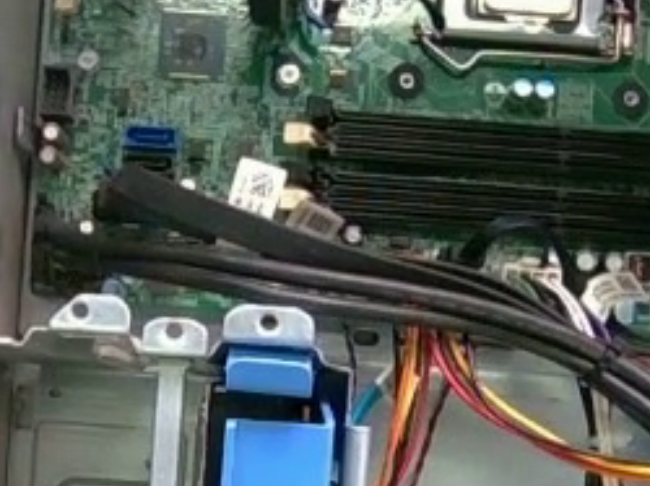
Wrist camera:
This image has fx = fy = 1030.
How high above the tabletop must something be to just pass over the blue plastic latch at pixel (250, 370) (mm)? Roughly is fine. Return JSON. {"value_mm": 163}
